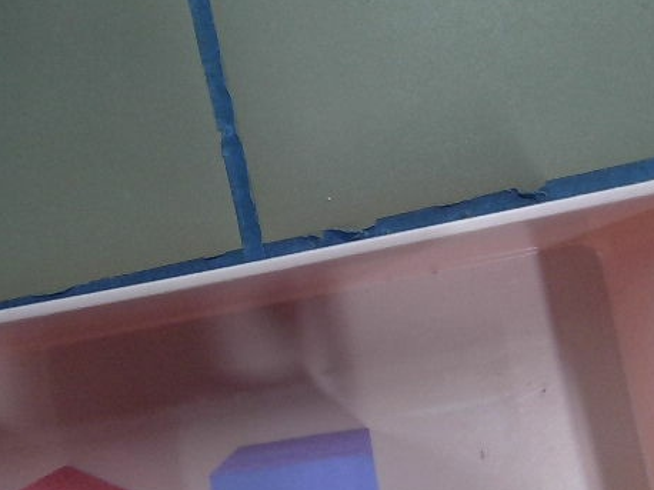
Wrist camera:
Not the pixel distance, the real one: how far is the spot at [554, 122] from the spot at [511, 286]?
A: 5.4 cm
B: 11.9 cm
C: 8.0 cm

C

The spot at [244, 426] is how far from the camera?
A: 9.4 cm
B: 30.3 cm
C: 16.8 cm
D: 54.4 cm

B

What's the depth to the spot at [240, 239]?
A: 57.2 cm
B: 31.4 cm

B

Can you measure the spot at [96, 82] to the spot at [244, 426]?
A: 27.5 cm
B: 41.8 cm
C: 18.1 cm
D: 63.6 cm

C

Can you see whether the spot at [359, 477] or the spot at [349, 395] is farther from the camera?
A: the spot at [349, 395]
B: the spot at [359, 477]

A

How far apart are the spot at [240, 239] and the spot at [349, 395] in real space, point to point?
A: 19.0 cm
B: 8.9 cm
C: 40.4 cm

B

